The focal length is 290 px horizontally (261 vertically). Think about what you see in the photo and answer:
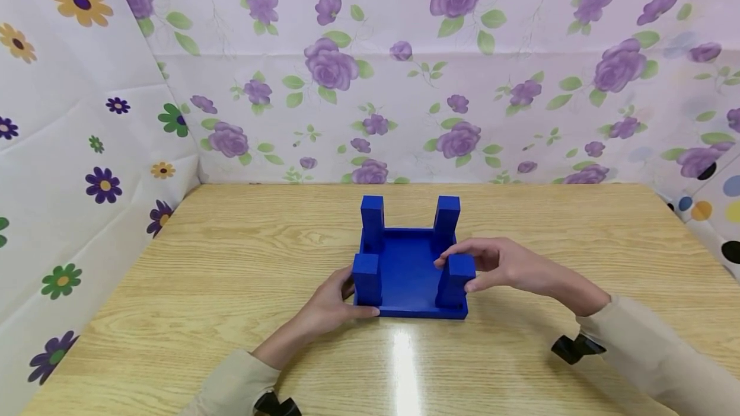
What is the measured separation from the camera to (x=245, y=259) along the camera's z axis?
0.53 metres

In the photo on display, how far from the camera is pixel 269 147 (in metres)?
0.59

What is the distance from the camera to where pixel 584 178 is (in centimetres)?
61.8

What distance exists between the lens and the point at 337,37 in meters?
0.45

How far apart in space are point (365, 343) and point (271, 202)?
0.38 metres

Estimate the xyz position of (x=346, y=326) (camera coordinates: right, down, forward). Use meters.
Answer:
(-0.035, 0.194, 0.428)

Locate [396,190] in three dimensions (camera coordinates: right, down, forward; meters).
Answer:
(0.057, -0.041, 0.627)

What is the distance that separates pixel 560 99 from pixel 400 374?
54.4 cm

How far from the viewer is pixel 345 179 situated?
2.130ft

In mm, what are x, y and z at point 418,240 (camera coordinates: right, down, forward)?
(87, 64, 524)

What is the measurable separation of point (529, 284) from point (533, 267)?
0.02 m

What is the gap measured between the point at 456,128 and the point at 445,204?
0.692 ft

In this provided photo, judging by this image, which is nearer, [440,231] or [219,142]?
[440,231]

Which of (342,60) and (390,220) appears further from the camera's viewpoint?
(390,220)

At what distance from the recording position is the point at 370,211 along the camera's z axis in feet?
1.43

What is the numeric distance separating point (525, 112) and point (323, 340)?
536mm

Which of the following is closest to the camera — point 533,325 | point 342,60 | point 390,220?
point 533,325

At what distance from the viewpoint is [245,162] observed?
62.6 centimetres

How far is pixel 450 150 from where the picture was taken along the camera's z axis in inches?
23.37

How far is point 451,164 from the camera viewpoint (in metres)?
0.61

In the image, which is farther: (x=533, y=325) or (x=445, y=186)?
(x=445, y=186)

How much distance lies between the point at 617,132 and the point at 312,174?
1.992ft

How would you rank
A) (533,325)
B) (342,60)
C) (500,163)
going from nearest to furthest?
(533,325)
(342,60)
(500,163)
